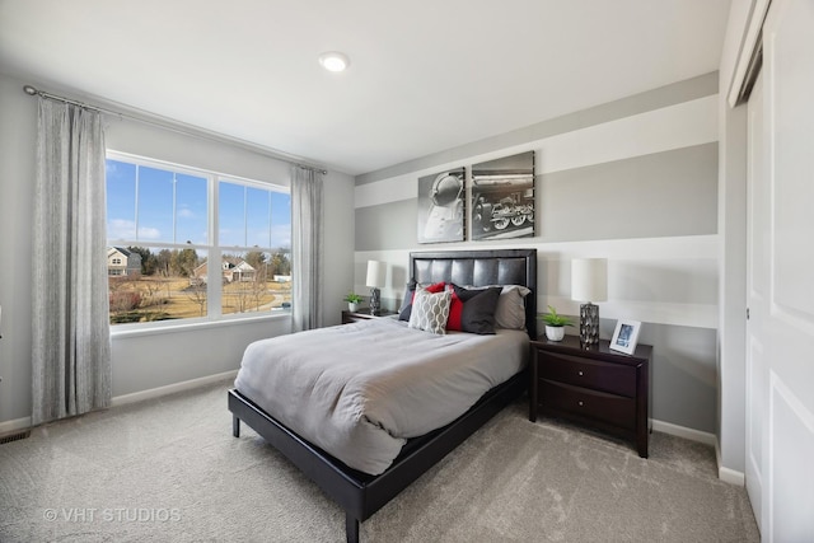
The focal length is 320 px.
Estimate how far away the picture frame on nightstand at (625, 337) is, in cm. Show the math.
Endpoints: (630, 320), (621, 353)
Actual size ≈ 24.2 cm
Size in pixels = √((630 − 621)² + (353 − 320)²) = 34 px
Distance from the camera = focal length × actual size / size in pixels = 320 × 24.2 / 34 = 227.8 cm
